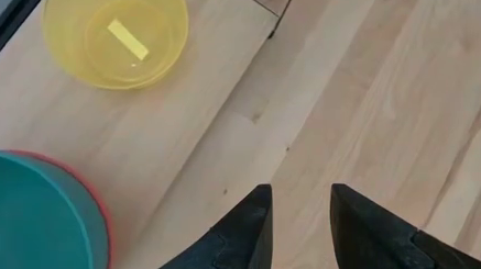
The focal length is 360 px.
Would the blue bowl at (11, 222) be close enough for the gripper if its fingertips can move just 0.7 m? Yep
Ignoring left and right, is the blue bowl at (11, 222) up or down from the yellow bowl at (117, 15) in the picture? Down
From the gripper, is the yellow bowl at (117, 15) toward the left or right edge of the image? Left
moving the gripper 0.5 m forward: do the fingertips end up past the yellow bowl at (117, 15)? Yep
